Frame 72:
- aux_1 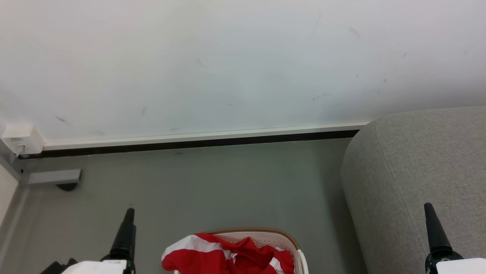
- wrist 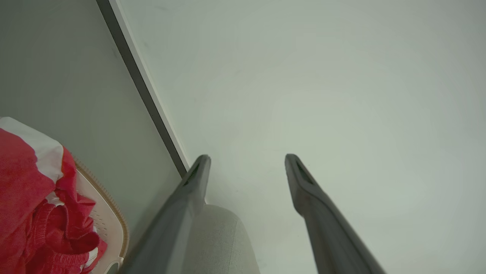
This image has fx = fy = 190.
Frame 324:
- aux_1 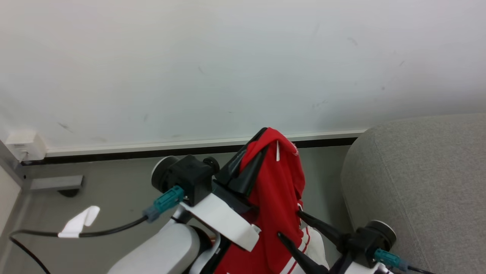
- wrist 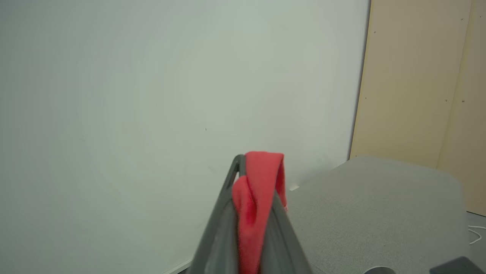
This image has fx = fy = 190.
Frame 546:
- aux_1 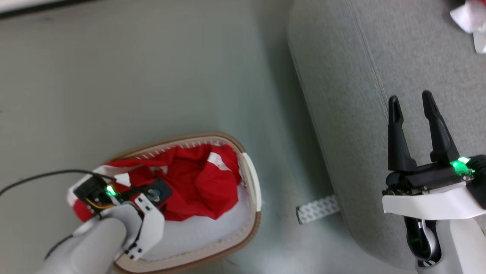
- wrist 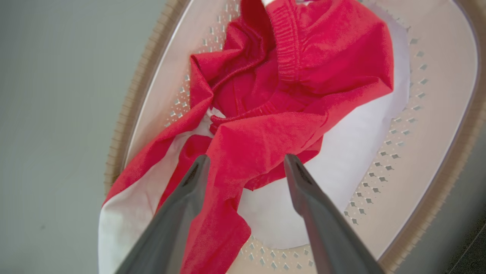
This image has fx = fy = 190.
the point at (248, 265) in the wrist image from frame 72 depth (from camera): 65.8 cm
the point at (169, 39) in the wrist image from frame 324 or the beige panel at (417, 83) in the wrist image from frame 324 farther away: the beige panel at (417, 83) in the wrist image from frame 324
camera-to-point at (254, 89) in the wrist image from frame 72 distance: 63.0 cm
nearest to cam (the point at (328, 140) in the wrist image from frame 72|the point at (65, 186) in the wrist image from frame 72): the point at (65, 186) in the wrist image from frame 72
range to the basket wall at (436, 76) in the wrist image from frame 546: 15.4 cm
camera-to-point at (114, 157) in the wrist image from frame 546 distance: 14.9 cm
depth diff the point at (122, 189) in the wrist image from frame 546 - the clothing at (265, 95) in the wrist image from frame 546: -3.5 cm
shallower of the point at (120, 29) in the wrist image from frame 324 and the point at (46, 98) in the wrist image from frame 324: the point at (46, 98) in the wrist image from frame 324
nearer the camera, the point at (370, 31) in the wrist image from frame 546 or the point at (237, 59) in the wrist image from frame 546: the point at (370, 31) in the wrist image from frame 546
